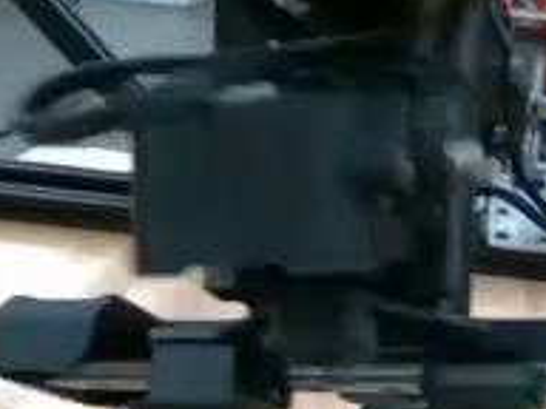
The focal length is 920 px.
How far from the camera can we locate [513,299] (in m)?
0.56

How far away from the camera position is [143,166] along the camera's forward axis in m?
0.18

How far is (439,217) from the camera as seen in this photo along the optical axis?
0.624ft

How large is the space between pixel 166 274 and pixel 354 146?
4.3cm

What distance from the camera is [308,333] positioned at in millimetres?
215

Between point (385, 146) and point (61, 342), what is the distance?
10.9 centimetres

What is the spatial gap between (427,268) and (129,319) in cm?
8.3

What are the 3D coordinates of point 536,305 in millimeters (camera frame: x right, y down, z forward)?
(162, 61, 549)

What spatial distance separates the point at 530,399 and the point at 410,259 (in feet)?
0.13

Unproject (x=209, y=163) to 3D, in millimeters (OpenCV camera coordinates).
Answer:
(-11, -7, 178)

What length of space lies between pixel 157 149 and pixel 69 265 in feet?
1.40

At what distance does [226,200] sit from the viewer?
176mm

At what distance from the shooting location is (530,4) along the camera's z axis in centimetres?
203.3

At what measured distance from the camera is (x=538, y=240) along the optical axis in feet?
1.95

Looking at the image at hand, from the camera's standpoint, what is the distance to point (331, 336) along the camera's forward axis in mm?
213

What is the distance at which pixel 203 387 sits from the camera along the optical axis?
21.9 cm

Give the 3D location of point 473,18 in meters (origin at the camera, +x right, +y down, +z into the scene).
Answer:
(0.044, -0.040, 0.200)
